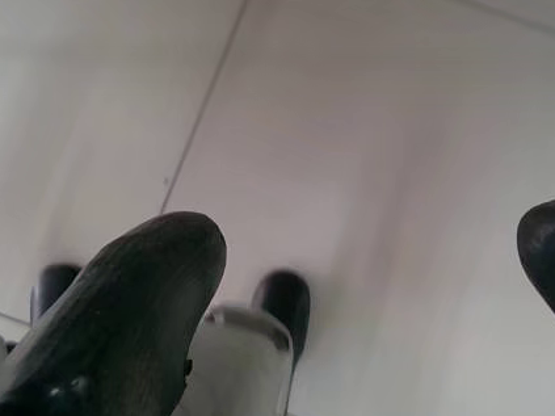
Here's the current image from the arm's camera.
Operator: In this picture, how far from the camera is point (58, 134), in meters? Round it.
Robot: It's 0.67 meters away.
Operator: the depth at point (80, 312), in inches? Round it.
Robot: 3 inches, roughly.
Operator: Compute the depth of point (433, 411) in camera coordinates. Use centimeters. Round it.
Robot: Estimated at 61 centimeters.
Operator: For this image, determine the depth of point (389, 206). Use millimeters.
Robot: It's roughly 637 millimeters from the lens.
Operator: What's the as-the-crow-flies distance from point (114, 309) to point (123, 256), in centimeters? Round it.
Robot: Just about 1 centimeter.
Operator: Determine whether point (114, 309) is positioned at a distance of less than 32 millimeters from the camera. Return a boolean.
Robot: False
